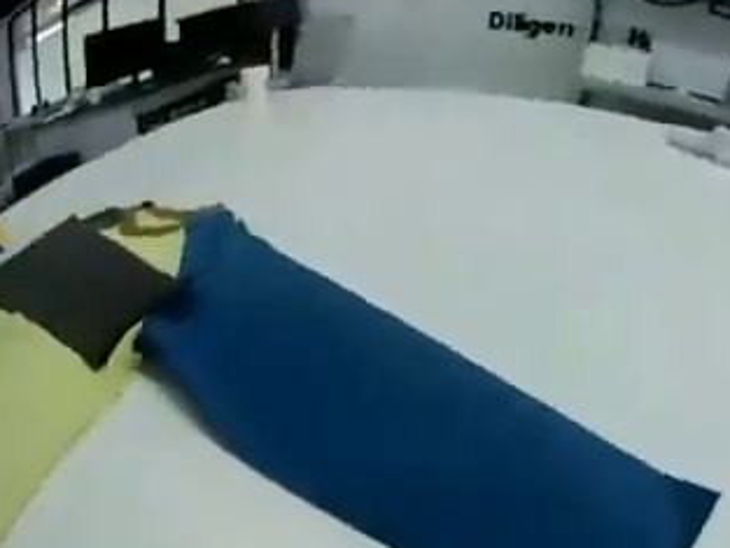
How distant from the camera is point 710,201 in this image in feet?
1.476

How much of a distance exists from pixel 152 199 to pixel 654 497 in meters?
0.576

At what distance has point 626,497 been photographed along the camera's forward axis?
15.8 centimetres

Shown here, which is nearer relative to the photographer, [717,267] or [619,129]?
[717,267]

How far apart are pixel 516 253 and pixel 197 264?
0.787 ft

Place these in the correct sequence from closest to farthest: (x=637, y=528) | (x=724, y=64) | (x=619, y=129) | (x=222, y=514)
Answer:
(x=637, y=528) < (x=222, y=514) < (x=619, y=129) < (x=724, y=64)

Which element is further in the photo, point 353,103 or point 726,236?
point 353,103

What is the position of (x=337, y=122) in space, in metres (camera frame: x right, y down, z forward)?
(-0.056, -0.249, 0.792)

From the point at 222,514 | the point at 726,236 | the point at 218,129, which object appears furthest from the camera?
the point at 218,129

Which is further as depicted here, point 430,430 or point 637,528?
point 430,430

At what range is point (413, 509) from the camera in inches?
6.69

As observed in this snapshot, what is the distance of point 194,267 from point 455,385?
0.231m

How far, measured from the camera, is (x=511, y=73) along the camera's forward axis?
95.87 inches

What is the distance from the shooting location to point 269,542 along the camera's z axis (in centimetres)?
16.7

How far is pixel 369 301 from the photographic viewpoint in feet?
1.000

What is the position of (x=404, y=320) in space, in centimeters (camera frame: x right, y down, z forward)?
(2.3, 2.7, 28.3)

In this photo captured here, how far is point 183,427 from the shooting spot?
227 millimetres

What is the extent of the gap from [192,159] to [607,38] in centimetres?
224.8

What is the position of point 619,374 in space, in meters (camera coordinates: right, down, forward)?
(0.129, 0.049, 0.224)

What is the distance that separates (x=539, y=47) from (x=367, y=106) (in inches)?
73.64

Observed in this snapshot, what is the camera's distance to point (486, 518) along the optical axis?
0.162m

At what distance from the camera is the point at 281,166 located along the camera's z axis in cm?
58.8

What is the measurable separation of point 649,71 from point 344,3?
64.61 inches
